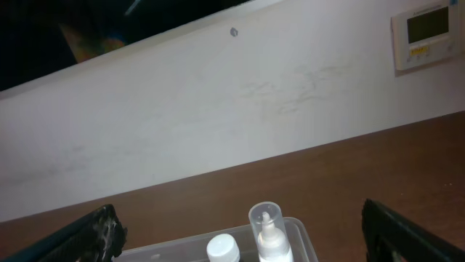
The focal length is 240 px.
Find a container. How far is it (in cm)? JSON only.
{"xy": [182, 250], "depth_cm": 28.1}
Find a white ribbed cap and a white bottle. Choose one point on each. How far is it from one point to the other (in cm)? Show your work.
White ribbed cap: at (221, 247), depth ≈ 22.9 cm
White bottle: at (265, 217), depth ≈ 20.9 cm
Offset across the image ≈ 5.4 cm
Depth offset = 22.9 − 20.9 = 2.0 cm
Distance = √(offset across the image² + depth offset²) = √(5.4² + 2.0²) = 5.8 cm
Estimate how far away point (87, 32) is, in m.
0.589
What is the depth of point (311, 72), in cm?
58.0
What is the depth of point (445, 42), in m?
0.528
